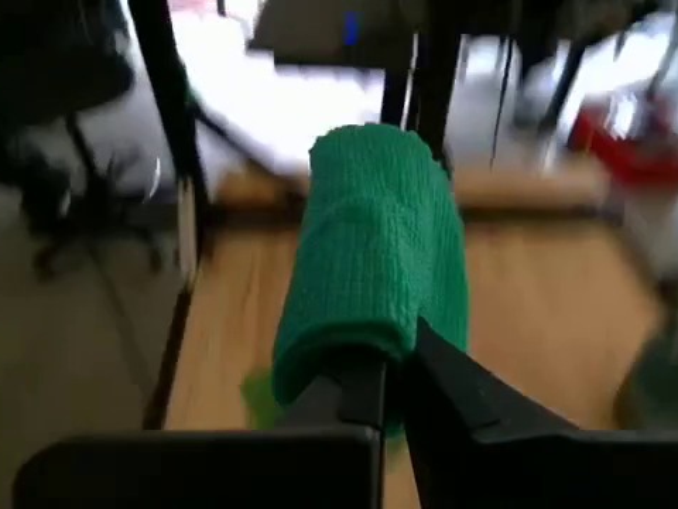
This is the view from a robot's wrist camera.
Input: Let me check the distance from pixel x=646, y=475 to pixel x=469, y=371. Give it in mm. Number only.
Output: 40
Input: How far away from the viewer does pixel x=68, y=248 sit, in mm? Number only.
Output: 1757
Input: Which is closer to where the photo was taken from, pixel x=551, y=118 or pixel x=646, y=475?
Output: pixel x=646, y=475
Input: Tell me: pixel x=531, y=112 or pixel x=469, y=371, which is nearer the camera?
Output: pixel x=469, y=371
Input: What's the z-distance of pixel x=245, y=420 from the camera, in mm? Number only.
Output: 556
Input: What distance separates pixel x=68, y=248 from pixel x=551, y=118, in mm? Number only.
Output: 2425
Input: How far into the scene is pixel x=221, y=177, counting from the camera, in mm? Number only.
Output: 861
